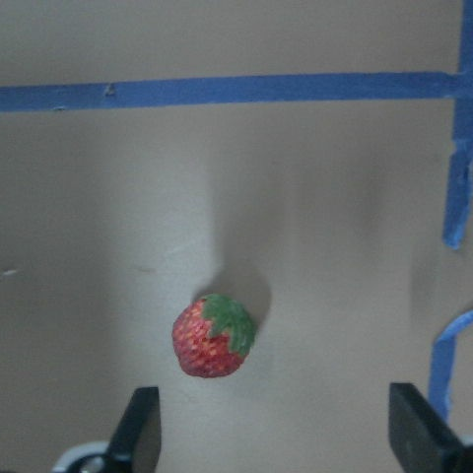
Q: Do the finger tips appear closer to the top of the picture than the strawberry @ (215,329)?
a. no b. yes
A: a. no
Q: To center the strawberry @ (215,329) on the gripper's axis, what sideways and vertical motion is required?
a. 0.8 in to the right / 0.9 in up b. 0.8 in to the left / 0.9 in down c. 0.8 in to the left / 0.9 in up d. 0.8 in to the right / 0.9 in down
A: c. 0.8 in to the left / 0.9 in up
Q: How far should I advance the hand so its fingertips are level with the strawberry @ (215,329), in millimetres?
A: 13 mm
